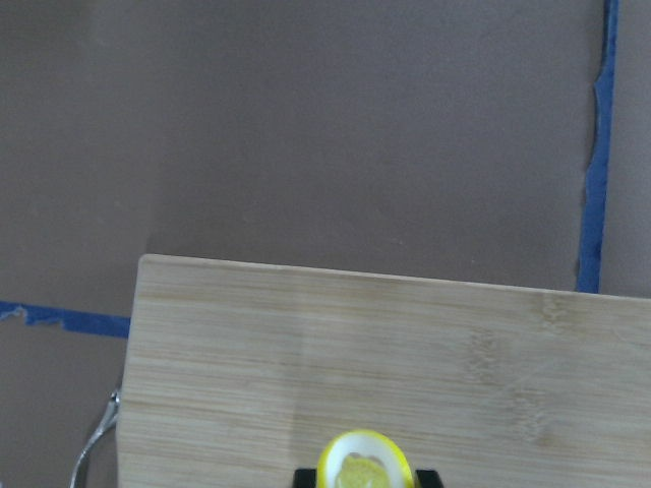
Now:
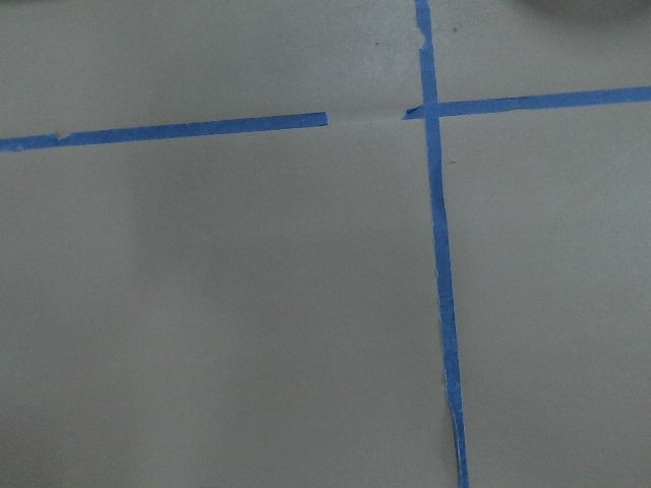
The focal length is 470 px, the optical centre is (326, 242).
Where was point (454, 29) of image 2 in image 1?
out of view
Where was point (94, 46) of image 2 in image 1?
out of view
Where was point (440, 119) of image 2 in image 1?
out of view
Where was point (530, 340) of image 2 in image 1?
out of view
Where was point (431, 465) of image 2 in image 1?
[571, 41]
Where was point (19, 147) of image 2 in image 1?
out of view
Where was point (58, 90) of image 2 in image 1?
out of view
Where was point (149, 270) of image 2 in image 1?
out of view
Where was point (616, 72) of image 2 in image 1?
out of view
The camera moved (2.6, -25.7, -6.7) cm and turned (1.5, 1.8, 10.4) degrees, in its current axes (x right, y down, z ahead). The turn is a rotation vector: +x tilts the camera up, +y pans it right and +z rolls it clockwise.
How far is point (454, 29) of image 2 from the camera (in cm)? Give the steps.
Match in image 1: out of view, so can't triangulate
Depth: about 33.1 cm
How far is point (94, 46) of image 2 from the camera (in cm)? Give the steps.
Match in image 1: out of view, so can't triangulate
Depth: about 34.3 cm
